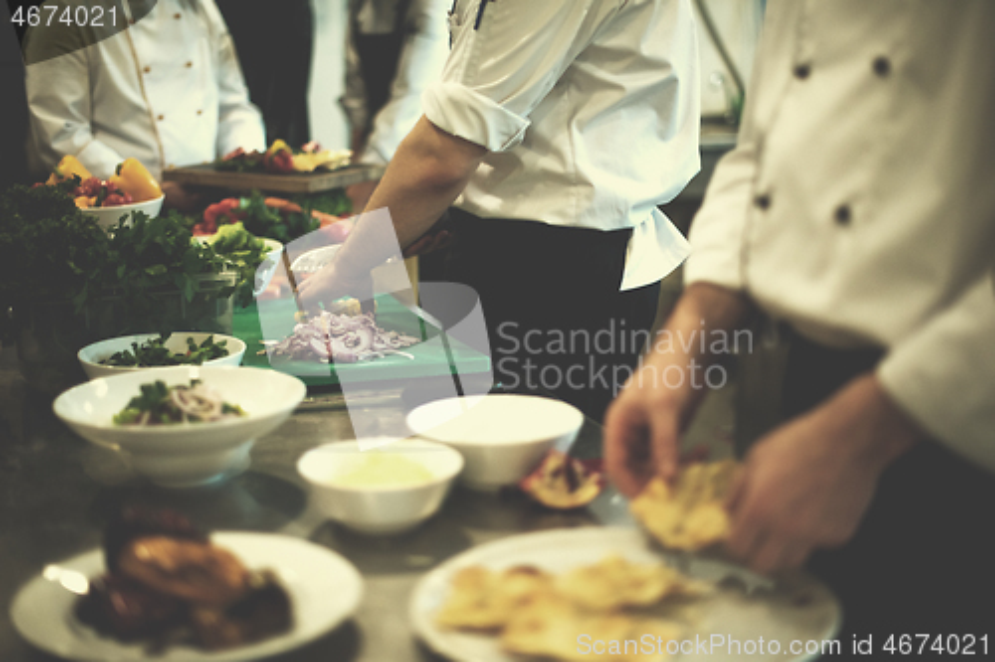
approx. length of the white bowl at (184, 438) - 19 cm.
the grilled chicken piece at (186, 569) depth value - 78 cm.
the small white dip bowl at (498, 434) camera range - 101 cm.
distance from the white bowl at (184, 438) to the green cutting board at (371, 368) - 37 cm.
